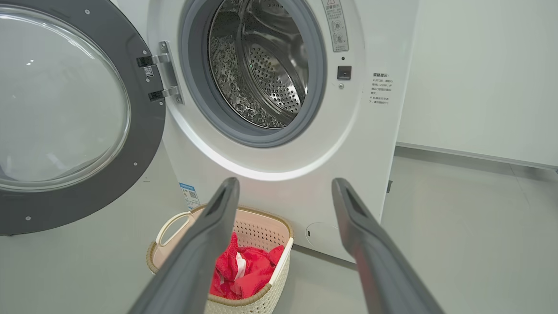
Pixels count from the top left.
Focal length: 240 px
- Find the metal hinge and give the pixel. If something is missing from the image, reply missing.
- (171, 74)
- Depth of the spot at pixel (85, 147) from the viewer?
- 16.2 in
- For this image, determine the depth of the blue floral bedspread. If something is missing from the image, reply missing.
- missing
